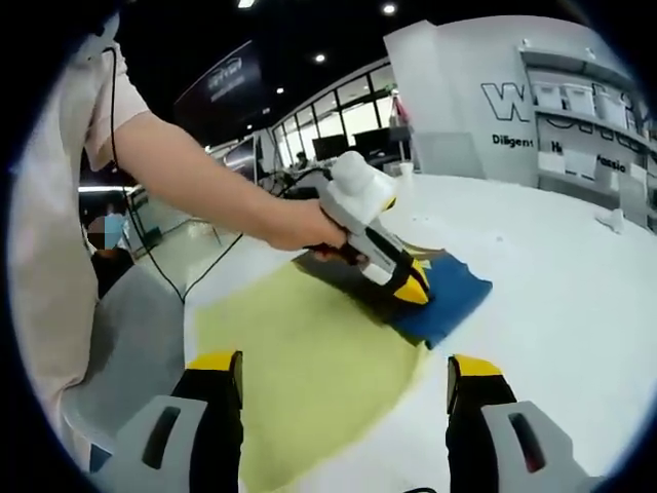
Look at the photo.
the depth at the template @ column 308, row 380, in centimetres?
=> 21.4 cm.
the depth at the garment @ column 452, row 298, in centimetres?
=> 26.6 cm.
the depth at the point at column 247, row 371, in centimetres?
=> 23.6 cm.
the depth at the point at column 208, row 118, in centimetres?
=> 67.8 cm.
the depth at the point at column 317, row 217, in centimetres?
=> 24.7 cm.
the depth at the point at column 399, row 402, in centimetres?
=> 17.0 cm.
